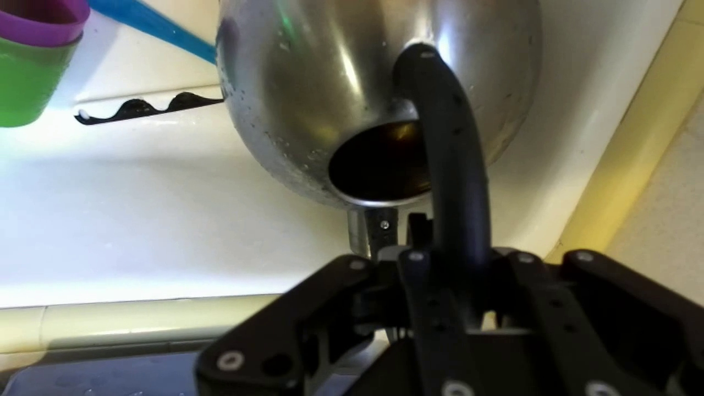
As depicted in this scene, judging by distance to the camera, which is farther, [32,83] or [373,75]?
[32,83]

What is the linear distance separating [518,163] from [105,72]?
0.323m

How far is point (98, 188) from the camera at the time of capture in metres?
0.317

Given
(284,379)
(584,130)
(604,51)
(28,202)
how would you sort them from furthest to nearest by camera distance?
(28,202) > (584,130) > (604,51) > (284,379)

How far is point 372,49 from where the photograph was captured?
0.458ft

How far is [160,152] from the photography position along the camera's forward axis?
0.349 m

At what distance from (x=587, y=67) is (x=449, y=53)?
0.410 ft

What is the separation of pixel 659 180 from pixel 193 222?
1.003 feet

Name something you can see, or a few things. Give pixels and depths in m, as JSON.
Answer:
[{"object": "black arched handle", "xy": [454, 143], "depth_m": 0.117}]

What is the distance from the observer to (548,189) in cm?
26.6

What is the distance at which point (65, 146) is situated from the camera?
1.088 feet

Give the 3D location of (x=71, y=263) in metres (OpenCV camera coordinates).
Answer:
(-0.190, 0.043, 0.271)

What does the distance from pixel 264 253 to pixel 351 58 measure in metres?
0.187

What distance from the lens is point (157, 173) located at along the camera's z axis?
1.102 feet

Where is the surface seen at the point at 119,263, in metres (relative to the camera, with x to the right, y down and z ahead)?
(-0.161, 0.044, 0.276)

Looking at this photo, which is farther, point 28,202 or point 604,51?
point 28,202

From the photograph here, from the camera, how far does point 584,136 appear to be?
9.48 inches

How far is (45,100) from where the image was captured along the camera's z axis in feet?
0.966
